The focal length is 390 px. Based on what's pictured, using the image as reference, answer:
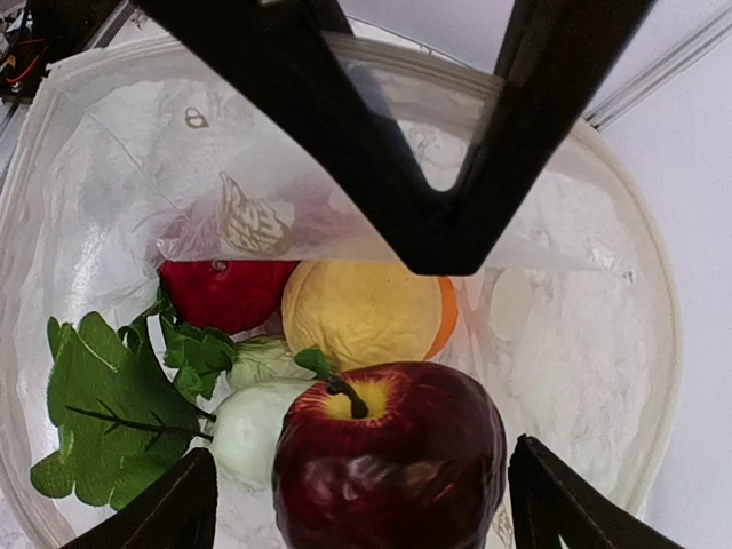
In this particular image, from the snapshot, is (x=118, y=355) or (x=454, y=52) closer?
(x=118, y=355)

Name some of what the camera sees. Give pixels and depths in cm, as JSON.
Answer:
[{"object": "dark red apple", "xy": [388, 459], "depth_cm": 7.9}]

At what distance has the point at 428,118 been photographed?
0.217 feet

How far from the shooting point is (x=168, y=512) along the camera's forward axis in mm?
68

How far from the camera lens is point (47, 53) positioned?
24.7cm

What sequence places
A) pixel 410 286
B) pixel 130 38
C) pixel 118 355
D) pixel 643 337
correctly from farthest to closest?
pixel 643 337, pixel 130 38, pixel 410 286, pixel 118 355

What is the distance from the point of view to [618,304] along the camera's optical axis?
433 mm

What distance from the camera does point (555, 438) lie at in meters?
0.329

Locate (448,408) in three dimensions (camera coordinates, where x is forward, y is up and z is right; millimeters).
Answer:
(91, -33, 22)

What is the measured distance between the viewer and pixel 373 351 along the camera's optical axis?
0.156 m

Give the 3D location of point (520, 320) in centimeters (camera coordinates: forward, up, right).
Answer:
(35.6, -4.7, 15.8)

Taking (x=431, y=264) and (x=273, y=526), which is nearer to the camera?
(x=431, y=264)

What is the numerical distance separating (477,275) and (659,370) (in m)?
0.342

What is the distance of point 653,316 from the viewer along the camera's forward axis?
1.480 ft

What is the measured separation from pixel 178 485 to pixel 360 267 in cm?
11.0

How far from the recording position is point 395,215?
71 mm

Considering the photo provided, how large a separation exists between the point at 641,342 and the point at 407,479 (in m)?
0.520

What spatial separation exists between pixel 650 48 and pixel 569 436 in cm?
61.0
